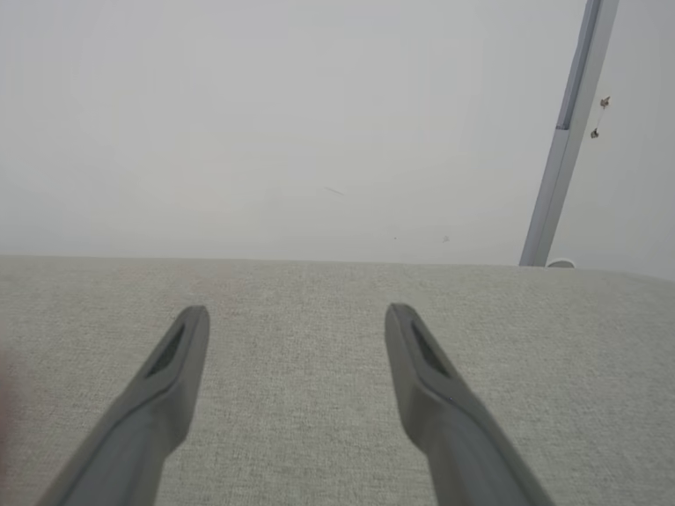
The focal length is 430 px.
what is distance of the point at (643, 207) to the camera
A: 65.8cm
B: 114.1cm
A
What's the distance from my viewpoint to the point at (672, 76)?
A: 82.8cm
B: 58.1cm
B
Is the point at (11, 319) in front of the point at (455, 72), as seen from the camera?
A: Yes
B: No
A
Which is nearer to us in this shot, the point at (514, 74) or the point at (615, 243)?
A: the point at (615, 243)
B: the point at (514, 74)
B
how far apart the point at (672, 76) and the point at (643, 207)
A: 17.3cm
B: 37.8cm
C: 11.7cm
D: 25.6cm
A
